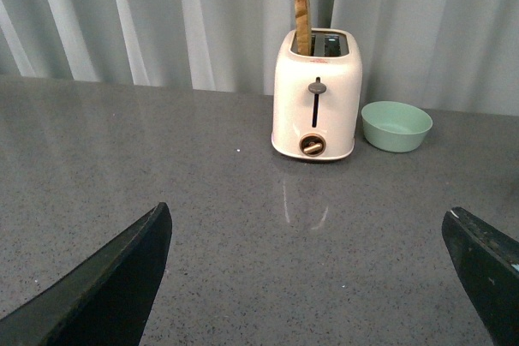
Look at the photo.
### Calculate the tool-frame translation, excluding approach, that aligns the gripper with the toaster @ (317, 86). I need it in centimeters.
right: 4.9, then down: 9.0

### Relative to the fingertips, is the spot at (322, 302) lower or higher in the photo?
lower

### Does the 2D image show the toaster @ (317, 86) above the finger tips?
yes

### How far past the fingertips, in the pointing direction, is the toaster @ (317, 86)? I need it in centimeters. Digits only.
35.2

